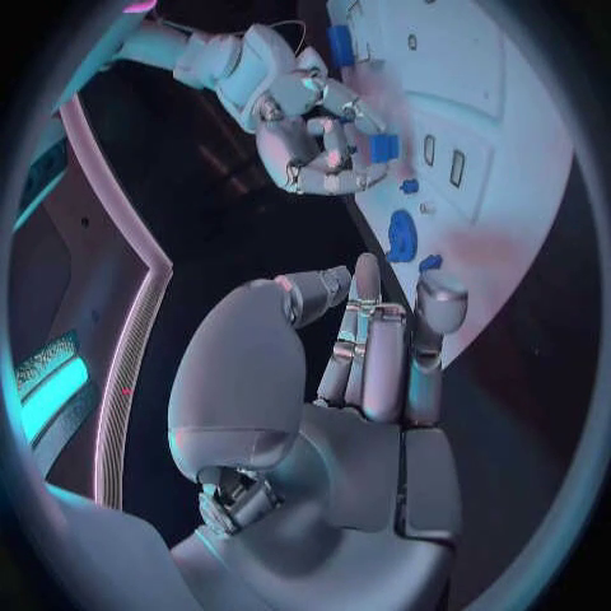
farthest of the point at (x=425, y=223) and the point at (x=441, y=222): the point at (x=425, y=223)
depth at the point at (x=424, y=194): 14.3 cm
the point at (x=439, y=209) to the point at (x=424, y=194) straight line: 2.7 cm
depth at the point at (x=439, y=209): 12.7 cm
